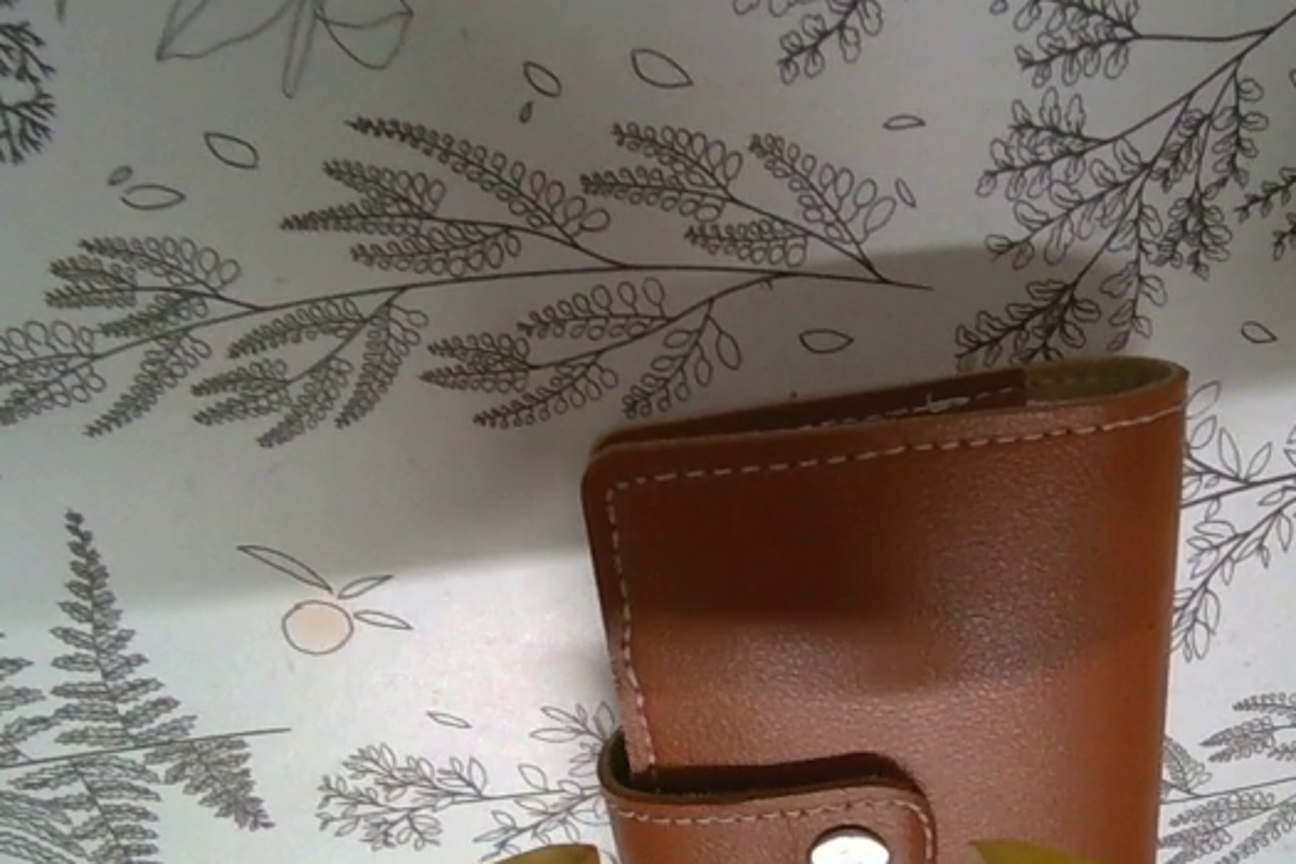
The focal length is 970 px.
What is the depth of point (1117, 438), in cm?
10.5
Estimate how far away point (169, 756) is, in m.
0.128
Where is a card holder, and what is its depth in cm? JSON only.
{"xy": [887, 603], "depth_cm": 10.7}
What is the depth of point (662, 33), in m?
0.107
